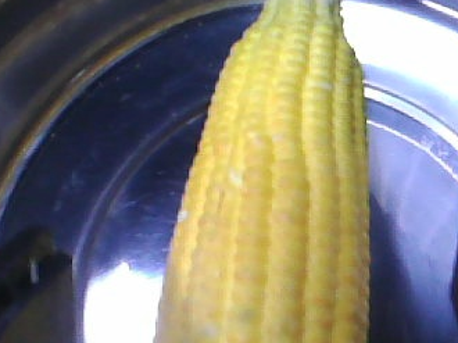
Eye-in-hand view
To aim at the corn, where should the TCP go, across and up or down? left 0.1 cm; down 0.7 cm
